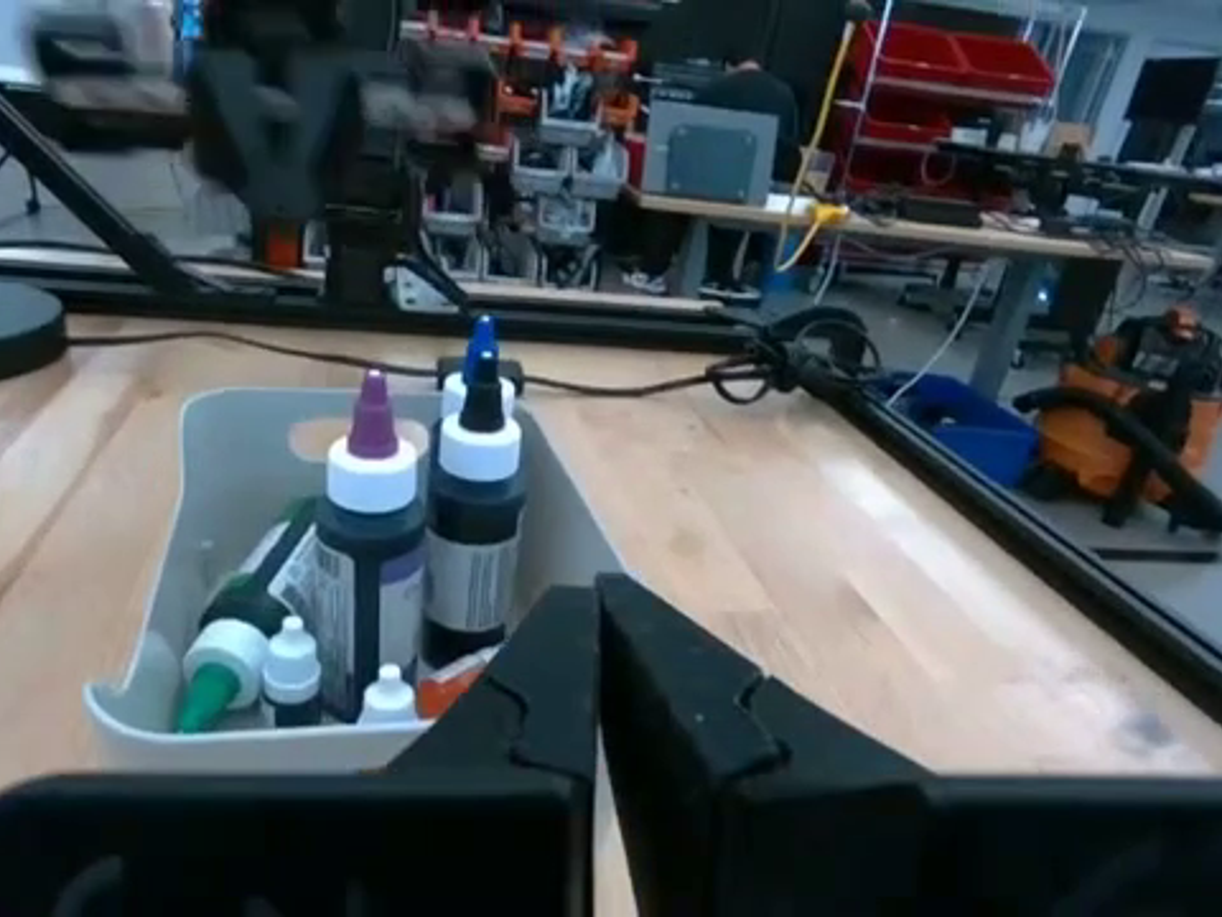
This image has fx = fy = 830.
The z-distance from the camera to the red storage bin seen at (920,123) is 365.5 centimetres.
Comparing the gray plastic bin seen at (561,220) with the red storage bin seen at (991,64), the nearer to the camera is the gray plastic bin.
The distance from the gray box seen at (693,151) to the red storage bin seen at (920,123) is 215.5 centimetres.
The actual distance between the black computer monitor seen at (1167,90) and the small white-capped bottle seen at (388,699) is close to 459.3 centimetres.
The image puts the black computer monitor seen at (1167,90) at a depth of 348.3 centimetres.
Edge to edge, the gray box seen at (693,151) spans 21.6 centimetres.
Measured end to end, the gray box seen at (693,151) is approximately 33.2 centimetres.
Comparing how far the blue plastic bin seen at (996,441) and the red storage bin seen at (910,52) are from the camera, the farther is the red storage bin.
